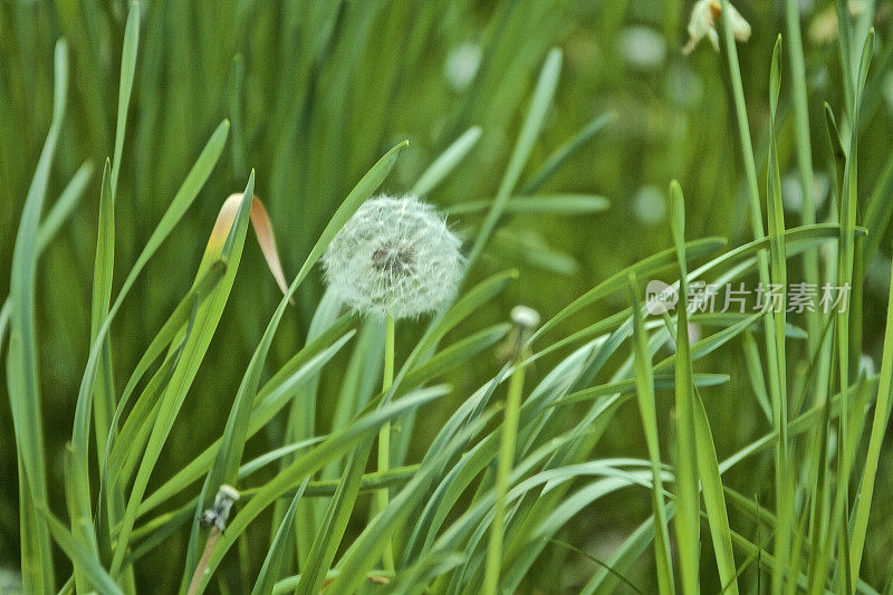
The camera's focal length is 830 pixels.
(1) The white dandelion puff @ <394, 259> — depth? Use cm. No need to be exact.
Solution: 28 centimeters.
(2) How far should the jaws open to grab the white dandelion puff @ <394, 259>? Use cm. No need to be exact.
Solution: 5 centimeters.
